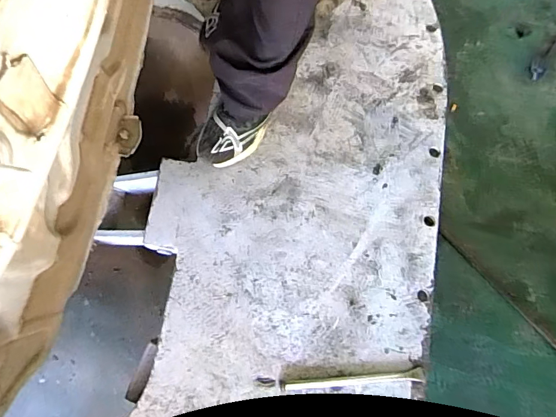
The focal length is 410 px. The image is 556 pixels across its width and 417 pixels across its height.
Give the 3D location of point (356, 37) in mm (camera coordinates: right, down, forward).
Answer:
(171, -377, 920)

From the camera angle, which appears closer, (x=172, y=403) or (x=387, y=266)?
(x=172, y=403)

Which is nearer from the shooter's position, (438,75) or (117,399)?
(438,75)

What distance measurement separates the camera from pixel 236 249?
0.797m

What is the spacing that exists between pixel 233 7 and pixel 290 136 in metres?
0.269

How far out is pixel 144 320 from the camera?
1.252m

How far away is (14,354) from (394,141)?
0.744 meters

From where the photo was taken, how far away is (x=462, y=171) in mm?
1467

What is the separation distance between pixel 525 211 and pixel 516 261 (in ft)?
0.549

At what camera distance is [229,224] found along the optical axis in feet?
2.647

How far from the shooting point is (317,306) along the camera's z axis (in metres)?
0.780

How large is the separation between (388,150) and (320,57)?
0.826ft

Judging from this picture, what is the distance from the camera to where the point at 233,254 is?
79.3 cm

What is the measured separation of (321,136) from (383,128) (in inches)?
5.14

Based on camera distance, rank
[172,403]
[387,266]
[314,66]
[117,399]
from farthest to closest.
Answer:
[117,399] > [314,66] > [387,266] > [172,403]

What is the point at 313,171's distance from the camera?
84.2cm

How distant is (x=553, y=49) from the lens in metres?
1.577

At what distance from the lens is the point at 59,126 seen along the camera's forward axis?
252mm

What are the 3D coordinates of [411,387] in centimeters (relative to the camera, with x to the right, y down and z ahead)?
(23.9, 32.2, 75.8)

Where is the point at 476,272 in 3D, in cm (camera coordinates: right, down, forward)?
(62.2, 20.3, 134.1)

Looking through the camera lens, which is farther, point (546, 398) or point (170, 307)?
point (546, 398)

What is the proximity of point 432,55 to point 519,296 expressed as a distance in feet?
2.833

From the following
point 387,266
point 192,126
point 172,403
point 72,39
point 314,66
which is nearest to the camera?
point 72,39
